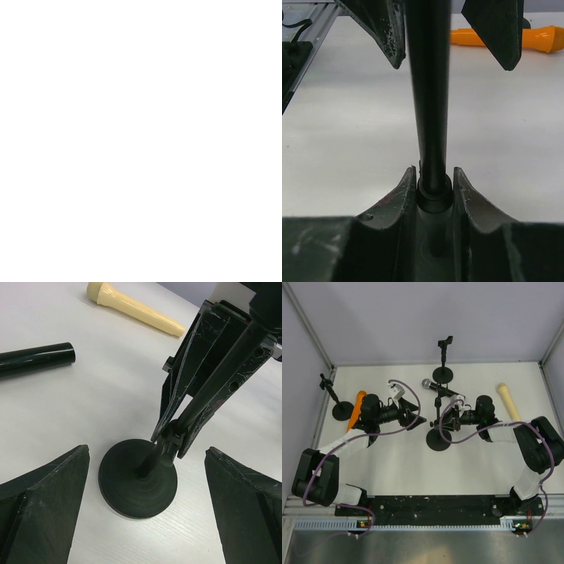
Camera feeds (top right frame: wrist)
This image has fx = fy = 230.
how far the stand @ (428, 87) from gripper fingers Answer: about 3.5 inches
